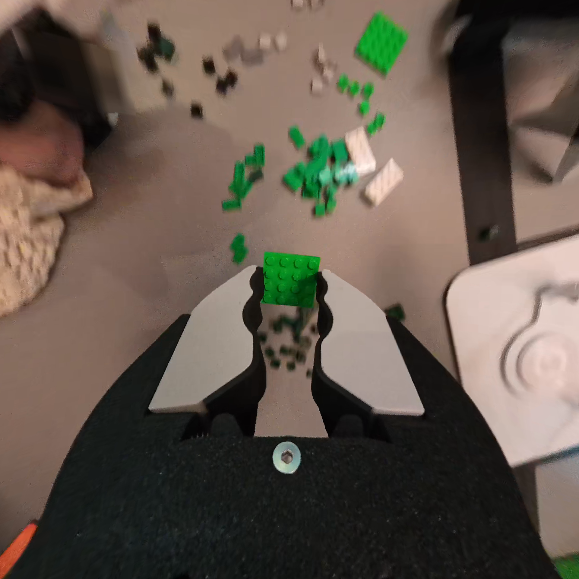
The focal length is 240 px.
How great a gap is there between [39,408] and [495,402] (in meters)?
0.45

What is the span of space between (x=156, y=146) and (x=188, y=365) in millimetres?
205

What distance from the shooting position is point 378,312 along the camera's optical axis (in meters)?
0.10

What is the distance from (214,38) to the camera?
0.19 meters

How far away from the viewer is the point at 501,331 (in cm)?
24.0

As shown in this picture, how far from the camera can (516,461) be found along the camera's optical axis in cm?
26.5

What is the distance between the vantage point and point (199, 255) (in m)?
0.21

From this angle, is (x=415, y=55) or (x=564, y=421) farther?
(x=564, y=421)

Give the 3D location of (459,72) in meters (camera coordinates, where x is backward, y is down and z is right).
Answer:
(-0.205, -0.183, 0.143)

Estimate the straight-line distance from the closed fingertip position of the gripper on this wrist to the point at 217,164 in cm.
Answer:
12.9

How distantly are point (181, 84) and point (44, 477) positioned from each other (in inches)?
15.05

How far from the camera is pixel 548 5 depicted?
0.488 feet

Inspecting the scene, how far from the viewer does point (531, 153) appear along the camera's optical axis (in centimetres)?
21.9

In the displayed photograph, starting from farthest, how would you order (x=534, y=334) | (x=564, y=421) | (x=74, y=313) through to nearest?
(x=564, y=421)
(x=534, y=334)
(x=74, y=313)

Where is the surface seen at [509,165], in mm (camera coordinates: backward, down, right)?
(-219, -112, 199)

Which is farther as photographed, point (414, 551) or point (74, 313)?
point (74, 313)

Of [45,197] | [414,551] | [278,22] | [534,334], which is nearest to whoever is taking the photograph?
[414,551]

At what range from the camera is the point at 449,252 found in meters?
0.23

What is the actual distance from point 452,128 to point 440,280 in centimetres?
13.3

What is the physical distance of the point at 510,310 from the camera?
237 millimetres

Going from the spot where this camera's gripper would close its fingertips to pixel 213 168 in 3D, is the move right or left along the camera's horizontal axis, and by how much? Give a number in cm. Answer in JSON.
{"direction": "left", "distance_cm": 6.5}

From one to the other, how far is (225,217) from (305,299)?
11.6 centimetres

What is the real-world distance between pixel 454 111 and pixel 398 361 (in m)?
0.25

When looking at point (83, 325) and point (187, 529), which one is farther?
point (83, 325)

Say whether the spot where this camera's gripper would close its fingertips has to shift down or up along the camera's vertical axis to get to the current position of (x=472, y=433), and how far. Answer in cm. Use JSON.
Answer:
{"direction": "down", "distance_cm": 4.4}

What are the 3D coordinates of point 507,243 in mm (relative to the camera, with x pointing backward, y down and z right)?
(-231, -44, 207)

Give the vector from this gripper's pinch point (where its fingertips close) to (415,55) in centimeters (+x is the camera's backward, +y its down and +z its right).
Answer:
(-5.7, -18.4, 10.4)
